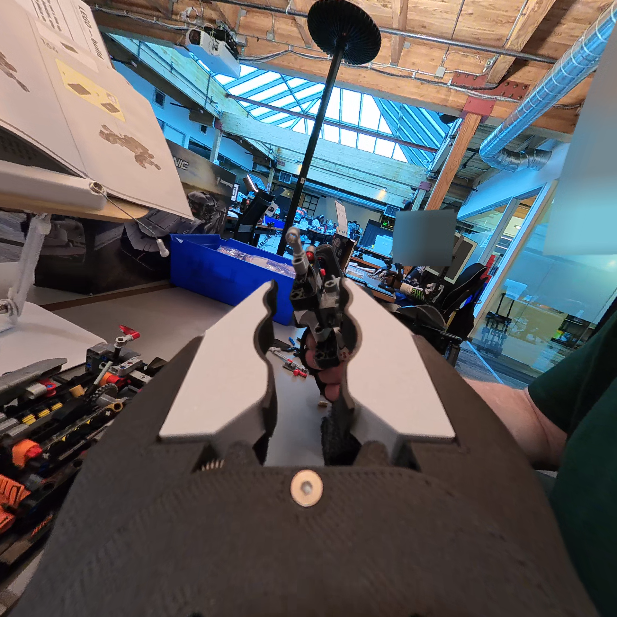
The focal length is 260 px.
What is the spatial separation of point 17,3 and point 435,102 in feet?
14.96

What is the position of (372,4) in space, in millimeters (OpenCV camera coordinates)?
(748, -3525, 3006)

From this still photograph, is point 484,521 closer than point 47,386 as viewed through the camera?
Yes

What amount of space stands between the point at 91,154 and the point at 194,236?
343 mm

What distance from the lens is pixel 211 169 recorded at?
57.9 cm

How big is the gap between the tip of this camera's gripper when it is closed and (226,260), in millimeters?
397

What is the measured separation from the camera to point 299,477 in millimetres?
51

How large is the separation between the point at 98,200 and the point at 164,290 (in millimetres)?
292

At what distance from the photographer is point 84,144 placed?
0.25 meters

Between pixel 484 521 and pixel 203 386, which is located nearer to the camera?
pixel 484 521

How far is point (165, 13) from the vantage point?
391.7cm

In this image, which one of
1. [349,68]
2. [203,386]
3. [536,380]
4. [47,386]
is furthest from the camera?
[349,68]

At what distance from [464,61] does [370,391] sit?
16.202ft

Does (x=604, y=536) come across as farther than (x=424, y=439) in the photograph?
Yes

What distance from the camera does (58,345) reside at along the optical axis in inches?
11.11

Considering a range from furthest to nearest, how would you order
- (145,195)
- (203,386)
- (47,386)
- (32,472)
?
(145,195) → (47,386) → (32,472) → (203,386)

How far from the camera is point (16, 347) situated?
26.2 cm

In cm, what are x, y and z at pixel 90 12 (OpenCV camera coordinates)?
(-27.7, -37.7, 32.9)

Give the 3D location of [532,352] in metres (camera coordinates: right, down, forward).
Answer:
(3.264, 0.636, 3.780)

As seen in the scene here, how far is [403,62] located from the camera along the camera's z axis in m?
3.49

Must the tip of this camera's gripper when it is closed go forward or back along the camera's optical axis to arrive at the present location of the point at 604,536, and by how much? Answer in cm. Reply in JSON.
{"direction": "forward", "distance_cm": 6.0}

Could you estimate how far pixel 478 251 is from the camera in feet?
16.39

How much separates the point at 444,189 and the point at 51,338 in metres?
4.46

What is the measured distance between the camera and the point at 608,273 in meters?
3.11

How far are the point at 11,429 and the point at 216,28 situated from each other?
17.368 feet

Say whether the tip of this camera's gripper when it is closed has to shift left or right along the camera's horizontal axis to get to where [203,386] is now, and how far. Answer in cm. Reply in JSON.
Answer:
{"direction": "left", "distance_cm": 3.0}

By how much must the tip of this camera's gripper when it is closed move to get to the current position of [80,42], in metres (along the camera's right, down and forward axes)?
(-0.265, -0.292, 0.148)
